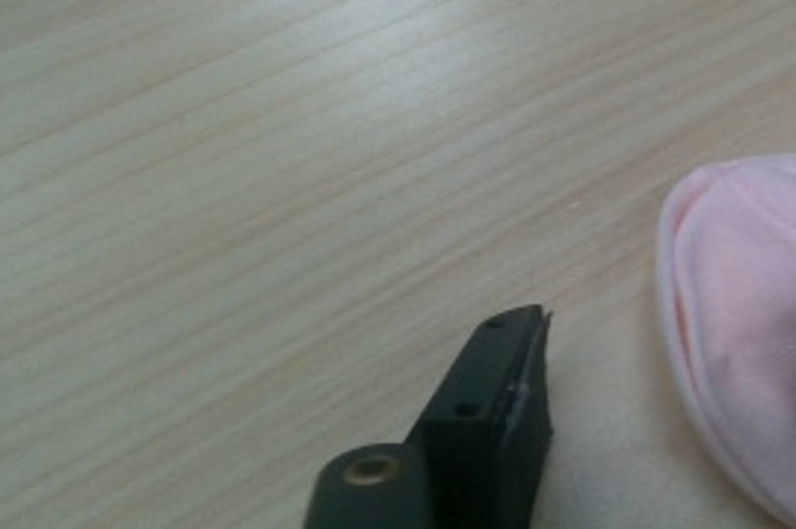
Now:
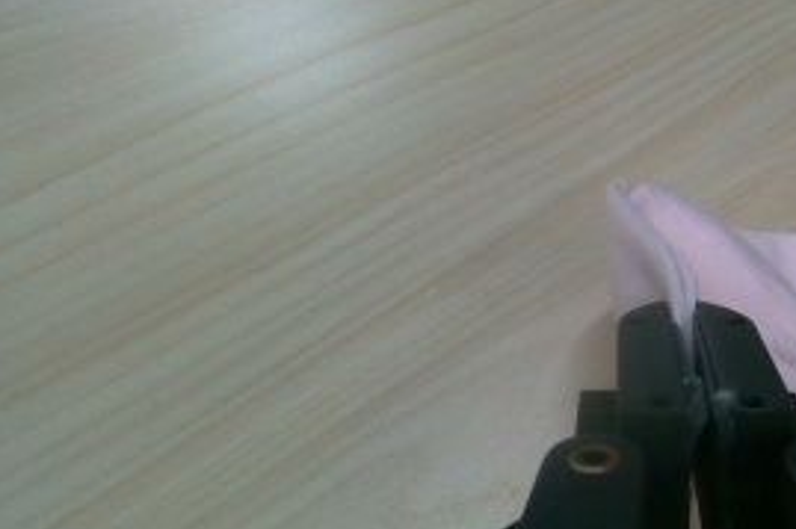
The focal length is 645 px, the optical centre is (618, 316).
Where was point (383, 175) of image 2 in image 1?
[520, 77]
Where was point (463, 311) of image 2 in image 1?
[611, 229]
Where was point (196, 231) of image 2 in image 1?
[316, 131]
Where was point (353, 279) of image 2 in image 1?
[485, 187]
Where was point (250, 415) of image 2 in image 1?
[365, 332]
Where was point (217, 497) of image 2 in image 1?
[326, 424]
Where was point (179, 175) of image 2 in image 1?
[300, 72]
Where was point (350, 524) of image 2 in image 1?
hidden
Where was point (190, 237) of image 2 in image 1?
[309, 137]
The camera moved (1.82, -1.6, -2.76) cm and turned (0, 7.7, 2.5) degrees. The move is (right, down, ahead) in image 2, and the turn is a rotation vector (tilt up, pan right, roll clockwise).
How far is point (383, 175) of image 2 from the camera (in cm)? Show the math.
Match in image 1: (520, 77)
Lens distortion: small
With the camera's turn undone = (520, 77) rotated by (0, -7.7, -2.5) degrees = (418, 76)
Shift in y = 76 − 175 = -99 px
Pixels from centre = 76 − 316 = -240 px
Depth = (focal length × move down − pixels from centre × move ahead) ÷ shift = (645 × (-1.6) − (-240) × (-2.76)) ÷ (-99) = (-1032 − 662.4) ÷ (-99) = -1694.4 ÷ (-99) = 17.1 cm
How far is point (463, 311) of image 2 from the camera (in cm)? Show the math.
Match in image 1: (611, 229)
Lens distortion: small
With the camera's turn undone = (611, 229) rotated by (0, -7.7, -2.5) degrees = (520, 230)
Shift in y = 230 − 311 = -81 px
Pixels from centre = 230 − 316 = -86 px
Depth = (focal length × move down − pixels from centre × move ahead) ÷ shift = (645 × (-1.6) − (-86) × (-2.76)) ÷ (-81) = (-1032 − 237.36) ÷ (-81) = -1269.36 ÷ (-81) = 15.7 cm
